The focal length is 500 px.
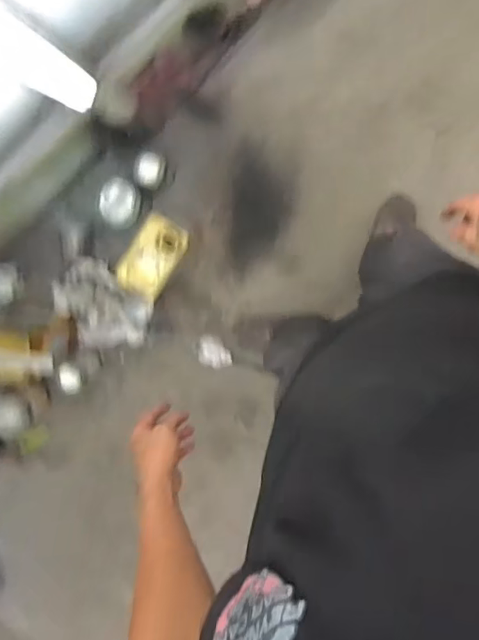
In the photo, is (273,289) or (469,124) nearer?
(469,124)

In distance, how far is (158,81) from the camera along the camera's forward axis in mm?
1301

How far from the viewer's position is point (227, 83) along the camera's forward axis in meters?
1.23

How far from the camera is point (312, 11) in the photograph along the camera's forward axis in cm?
116.9

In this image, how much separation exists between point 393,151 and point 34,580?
1.62 metres

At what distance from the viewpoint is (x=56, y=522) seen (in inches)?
64.69

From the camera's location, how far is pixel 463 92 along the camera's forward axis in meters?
1.15

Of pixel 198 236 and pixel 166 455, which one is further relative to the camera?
pixel 198 236

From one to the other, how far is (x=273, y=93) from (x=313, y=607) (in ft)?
3.98

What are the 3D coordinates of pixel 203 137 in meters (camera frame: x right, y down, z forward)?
(-0.085, -0.461, 1.258)

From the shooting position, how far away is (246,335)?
1363 millimetres

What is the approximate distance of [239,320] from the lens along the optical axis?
1375 mm

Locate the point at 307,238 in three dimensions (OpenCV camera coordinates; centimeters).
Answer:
(18.9, -22.6, 135.0)

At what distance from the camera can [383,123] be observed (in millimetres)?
1227

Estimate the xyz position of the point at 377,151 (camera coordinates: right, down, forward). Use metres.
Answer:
(0.364, -0.445, 1.257)

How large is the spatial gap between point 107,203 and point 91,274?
0.627ft

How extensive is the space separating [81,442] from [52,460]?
85 millimetres

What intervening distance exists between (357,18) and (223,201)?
565mm

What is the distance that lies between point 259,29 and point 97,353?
3.028 feet

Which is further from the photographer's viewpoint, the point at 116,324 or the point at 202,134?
the point at 116,324

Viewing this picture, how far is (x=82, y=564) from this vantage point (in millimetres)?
1709

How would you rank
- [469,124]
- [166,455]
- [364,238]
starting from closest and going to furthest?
[166,455]
[469,124]
[364,238]

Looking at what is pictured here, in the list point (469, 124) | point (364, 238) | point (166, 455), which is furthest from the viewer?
point (364, 238)
